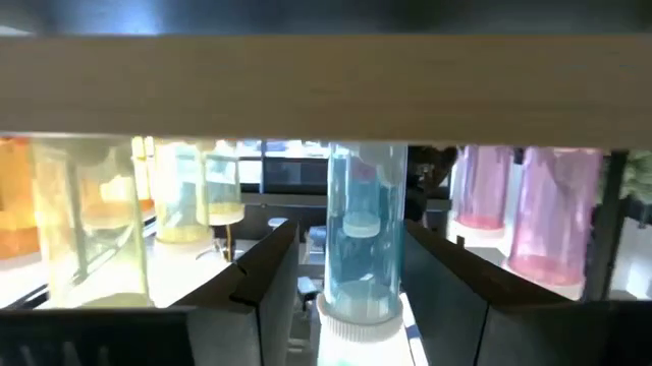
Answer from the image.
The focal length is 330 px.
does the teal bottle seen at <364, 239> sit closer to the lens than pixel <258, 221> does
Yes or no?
yes
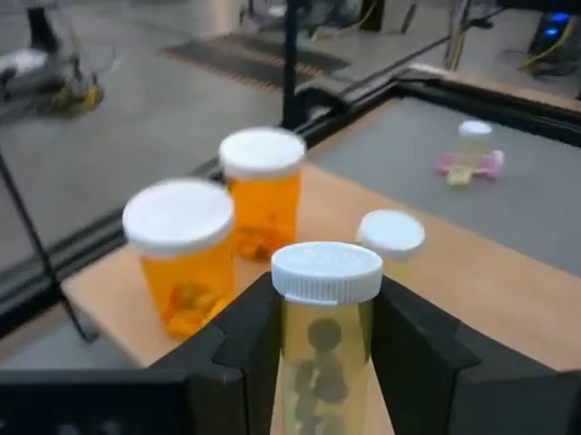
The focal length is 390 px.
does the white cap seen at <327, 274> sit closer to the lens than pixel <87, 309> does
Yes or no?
yes
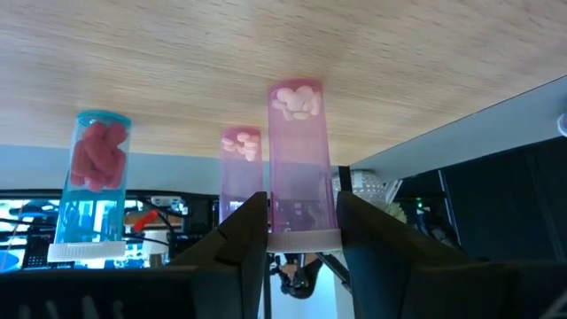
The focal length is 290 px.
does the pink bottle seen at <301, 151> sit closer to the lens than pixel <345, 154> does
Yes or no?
yes
